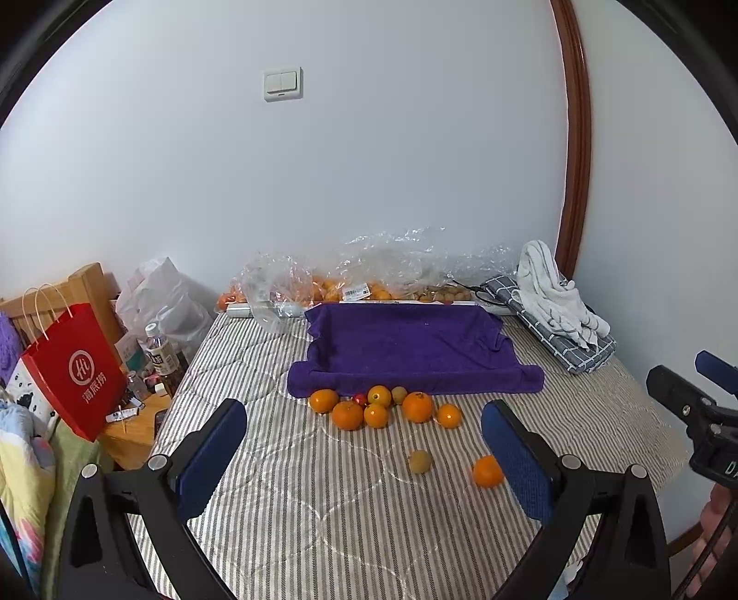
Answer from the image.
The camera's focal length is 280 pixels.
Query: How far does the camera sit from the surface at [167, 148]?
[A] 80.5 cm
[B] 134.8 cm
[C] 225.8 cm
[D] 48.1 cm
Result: D
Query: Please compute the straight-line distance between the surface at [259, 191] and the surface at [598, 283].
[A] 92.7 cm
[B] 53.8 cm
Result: A
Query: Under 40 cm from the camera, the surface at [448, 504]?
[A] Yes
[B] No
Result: A
